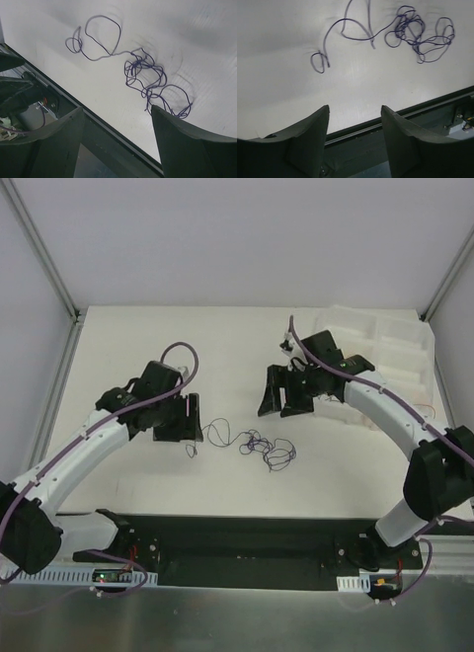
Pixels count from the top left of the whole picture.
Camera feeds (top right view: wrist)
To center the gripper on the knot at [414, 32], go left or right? Right
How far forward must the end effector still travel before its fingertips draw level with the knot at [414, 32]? About 186 mm
